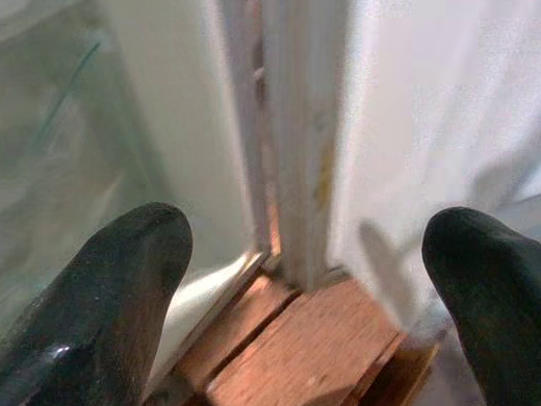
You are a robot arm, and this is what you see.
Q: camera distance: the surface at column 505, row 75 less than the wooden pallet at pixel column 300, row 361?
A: yes
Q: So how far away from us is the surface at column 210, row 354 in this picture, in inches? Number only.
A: 15.0
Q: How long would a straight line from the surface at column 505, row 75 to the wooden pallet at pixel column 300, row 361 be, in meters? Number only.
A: 0.313
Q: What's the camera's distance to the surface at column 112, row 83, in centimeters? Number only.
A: 27.4
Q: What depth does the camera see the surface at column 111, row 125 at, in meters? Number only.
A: 0.295
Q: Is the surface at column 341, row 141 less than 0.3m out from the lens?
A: yes
